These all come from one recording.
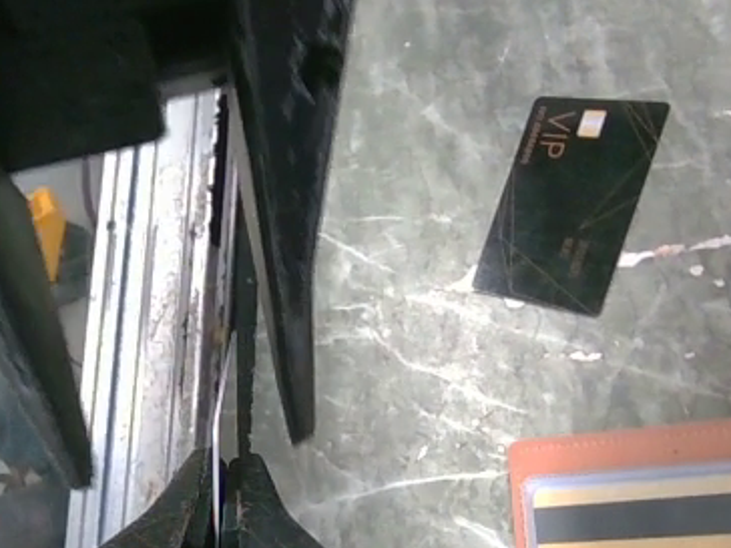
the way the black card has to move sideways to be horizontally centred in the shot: left.
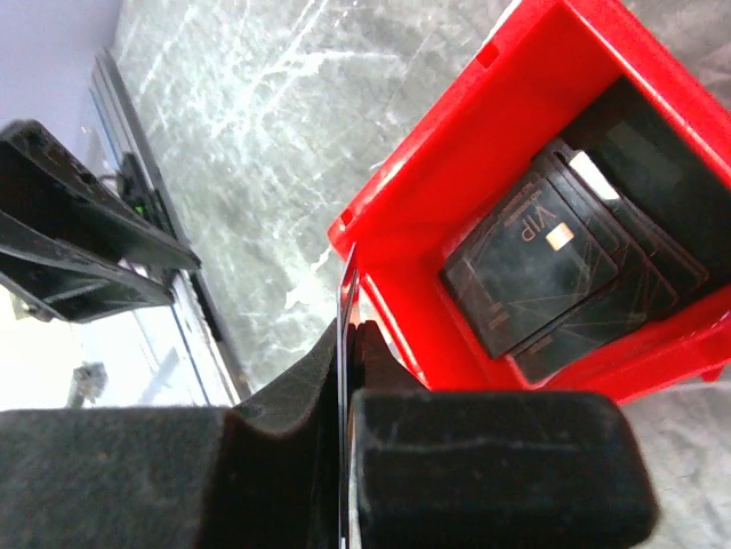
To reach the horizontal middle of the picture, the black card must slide left.
